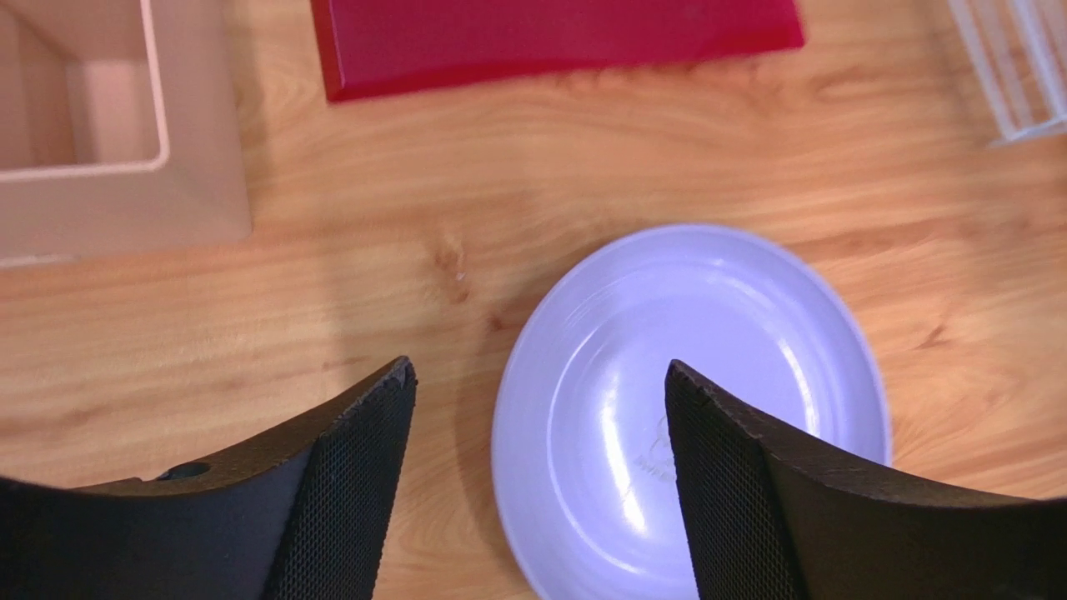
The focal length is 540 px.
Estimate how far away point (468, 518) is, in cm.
24.1
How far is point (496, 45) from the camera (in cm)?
25.3
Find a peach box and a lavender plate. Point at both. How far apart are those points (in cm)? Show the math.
Peach box: at (120, 142), depth ≈ 22.3 cm
Lavender plate: at (690, 292), depth ≈ 26.1 cm
Gap in the image plane ≈ 25.5 cm
Depth gap = 26.1 - 22.3 = 3.8 cm
Total distance = sqrt(gap in the image plane^2 + depth gap^2) = sqrt(25.5^2 + 3.8^2) = 25.8 cm
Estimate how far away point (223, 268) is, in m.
0.229
